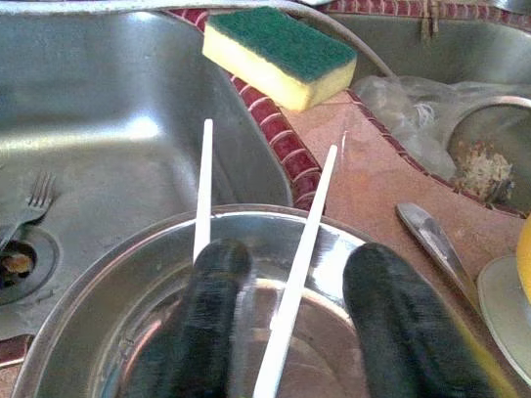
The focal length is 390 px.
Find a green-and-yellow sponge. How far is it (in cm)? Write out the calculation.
Pixel: (289, 61)
Endpoints: (209, 21), (341, 89)
Apparent size = √((341 − 209)² + (89 − 21)²) = 148 px
True size ≈ 10.4 cm
Depth = focal length × true size / apparent size = 390 × 10.4 / 148 = 27.4 cm
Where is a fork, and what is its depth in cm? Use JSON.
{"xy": [37, 202], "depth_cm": 37.8}
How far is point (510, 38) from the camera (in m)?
0.524
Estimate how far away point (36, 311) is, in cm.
32.2
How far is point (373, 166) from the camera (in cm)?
24.1
